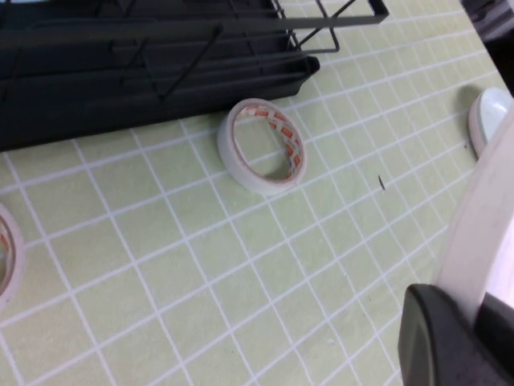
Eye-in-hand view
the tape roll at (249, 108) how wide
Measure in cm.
9.1 centimeters
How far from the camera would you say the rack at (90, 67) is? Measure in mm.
372 millimeters
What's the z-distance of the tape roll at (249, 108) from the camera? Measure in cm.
46.3 centimeters
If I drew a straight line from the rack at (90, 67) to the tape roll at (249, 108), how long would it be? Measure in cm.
15.1 centimeters
